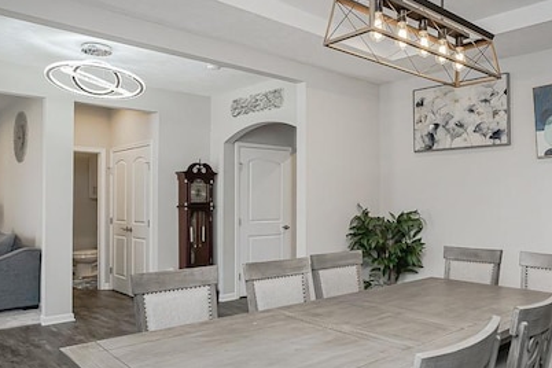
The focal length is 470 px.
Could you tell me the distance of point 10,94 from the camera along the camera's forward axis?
16.4 ft

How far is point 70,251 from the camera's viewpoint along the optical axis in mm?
5362

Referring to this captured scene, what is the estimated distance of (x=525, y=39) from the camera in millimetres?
3596

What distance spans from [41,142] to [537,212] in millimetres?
5032

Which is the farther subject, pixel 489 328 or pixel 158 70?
pixel 158 70

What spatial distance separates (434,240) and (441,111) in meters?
1.23

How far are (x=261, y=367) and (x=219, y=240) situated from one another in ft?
15.2

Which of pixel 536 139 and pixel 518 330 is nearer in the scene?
pixel 518 330

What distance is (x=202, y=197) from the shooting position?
6054 millimetres

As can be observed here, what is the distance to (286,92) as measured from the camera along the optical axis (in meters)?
5.28

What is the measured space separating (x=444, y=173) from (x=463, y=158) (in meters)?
0.23

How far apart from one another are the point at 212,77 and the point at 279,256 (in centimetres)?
255

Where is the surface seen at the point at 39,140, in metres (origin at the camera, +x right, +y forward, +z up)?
(-2.68, 5.71, 0.47)

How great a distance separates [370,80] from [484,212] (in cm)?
174

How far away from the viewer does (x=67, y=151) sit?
5426 mm

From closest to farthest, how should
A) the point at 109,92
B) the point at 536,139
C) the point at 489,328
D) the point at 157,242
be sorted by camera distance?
the point at 489,328
the point at 536,139
the point at 109,92
the point at 157,242

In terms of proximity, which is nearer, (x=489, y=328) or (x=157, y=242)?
(x=489, y=328)

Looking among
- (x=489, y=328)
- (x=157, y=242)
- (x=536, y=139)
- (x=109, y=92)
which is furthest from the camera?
(x=157, y=242)

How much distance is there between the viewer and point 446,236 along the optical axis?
439cm

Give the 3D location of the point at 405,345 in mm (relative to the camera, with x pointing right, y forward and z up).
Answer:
(497, 1737, -617)

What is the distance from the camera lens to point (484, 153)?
4.16 m

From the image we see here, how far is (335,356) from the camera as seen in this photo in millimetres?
1620

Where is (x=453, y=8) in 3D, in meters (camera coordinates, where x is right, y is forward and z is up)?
(1.30, 3.49, 1.26)
